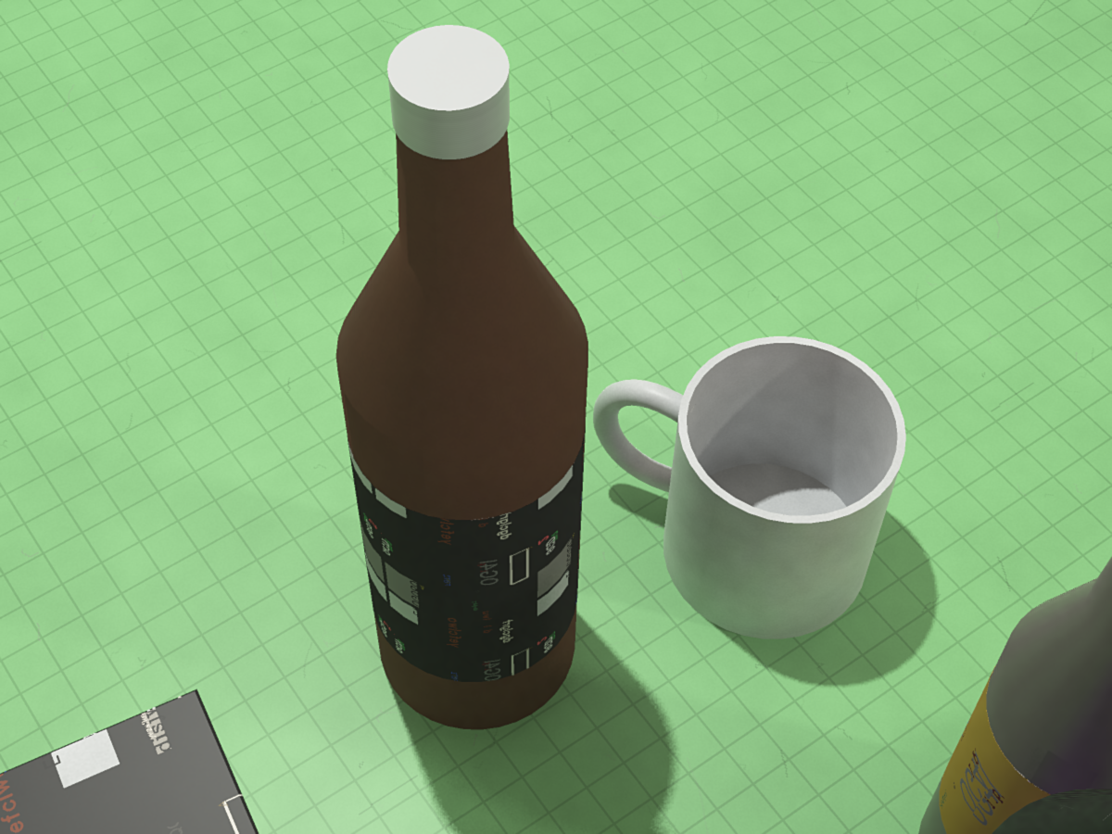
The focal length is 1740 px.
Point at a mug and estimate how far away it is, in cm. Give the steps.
Position in the image: (771, 458)
Opposite edges: (714, 356), (845, 609)
Size in the image = √((845 − 714)² + (609 − 356)²) = 285 px
Actual size ≈ 11.4 cm
Distance from the camera = focal length × actual size / size in the image = 1740 × 11.4 / 285 = 69.6 cm
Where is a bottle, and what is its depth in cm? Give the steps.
Position in the image: (465, 409)
Opposite edges: (341, 395), (587, 359)
Size in the image = √((587 − 341)² + (395 − 359)²) = 249 px
Actual size ≈ 7.4 cm
Distance from the camera = focal length × actual size / size in the image = 1740 × 7.4 / 249 = 51.7 cm
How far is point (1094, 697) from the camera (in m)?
0.486
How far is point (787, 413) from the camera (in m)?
0.689
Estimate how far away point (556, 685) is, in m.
0.658
